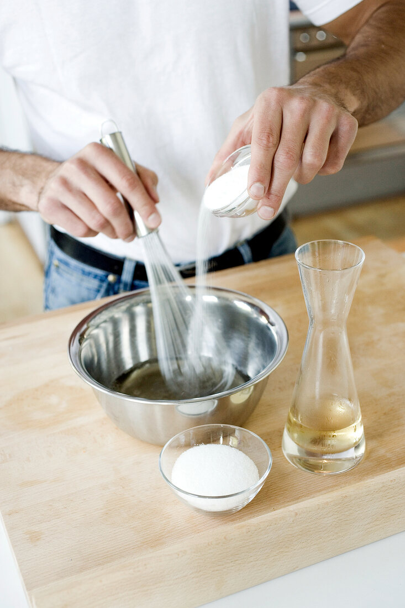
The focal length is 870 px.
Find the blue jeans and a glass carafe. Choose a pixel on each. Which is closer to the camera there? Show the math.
Blue jeans: at (104, 284), depth ≈ 115.9 cm
Glass carafe: at (326, 364), depth ≈ 77.5 cm
Comparison: 77.5 < 115.9
Closer to the camera: glass carafe
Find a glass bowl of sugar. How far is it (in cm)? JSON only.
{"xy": [216, 467], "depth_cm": 75.7}
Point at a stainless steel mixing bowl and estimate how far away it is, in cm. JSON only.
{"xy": [136, 346], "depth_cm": 97.3}
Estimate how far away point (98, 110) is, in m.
1.058
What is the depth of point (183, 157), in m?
1.104
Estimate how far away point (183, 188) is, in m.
1.127
